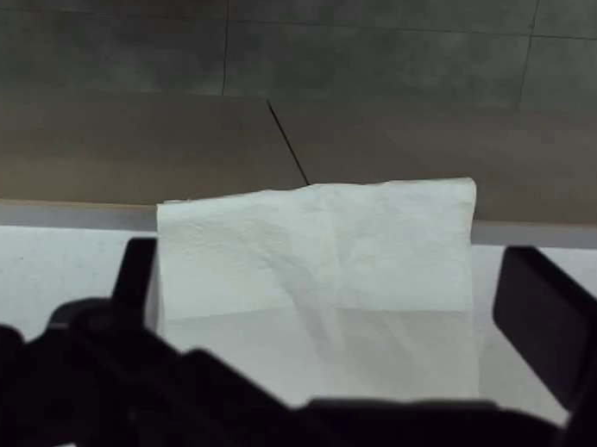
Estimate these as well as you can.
> Say how far pixel (x=329, y=15) is from pixel (x=402, y=394). Measure in millimeters. No need to be exact.
941 mm
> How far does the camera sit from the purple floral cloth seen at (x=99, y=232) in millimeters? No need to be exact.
not visible
> Depth estimate for pixel (x=475, y=22), please. Measure in millimeters. No need to be exact.
1301 mm
